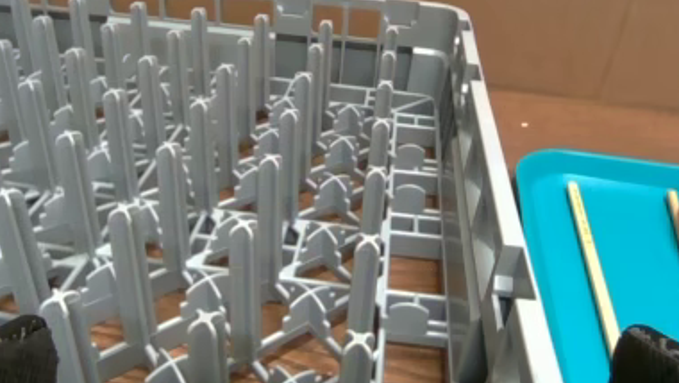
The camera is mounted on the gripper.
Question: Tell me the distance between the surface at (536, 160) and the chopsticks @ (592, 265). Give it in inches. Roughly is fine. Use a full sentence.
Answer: Between the surface at (536, 160) and the chopsticks @ (592, 265), the distance is 4 in.

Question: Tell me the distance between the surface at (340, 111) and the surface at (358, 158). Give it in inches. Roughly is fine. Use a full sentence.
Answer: Between the surface at (340, 111) and the surface at (358, 158), the distance is 2 in.

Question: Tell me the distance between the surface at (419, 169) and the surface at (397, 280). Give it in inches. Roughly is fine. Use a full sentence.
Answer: Between the surface at (419, 169) and the surface at (397, 280), the distance is 4 in.

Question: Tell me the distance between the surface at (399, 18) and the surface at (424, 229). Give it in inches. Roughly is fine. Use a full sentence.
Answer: Between the surface at (399, 18) and the surface at (424, 229), the distance is 8 in.

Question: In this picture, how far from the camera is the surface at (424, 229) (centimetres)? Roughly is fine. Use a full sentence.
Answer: The surface at (424, 229) is at a depth of 38 cm.

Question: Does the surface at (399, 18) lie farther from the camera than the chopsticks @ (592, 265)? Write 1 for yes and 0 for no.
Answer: 1

